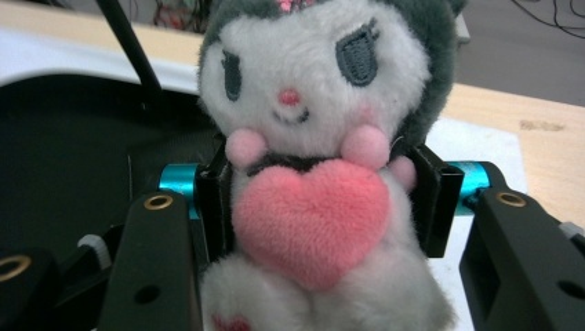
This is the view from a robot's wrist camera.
[INFO] distance camera to the black tray @ (68,159): 23.4 cm
[INFO] distance camera to point (410,40): 7.6 cm
[INFO] distance camera to point (313,250): 6.7 cm
[INFO] distance camera to point (324,145): 8.1 cm
[INFO] distance camera to point (258,305): 7.0 cm
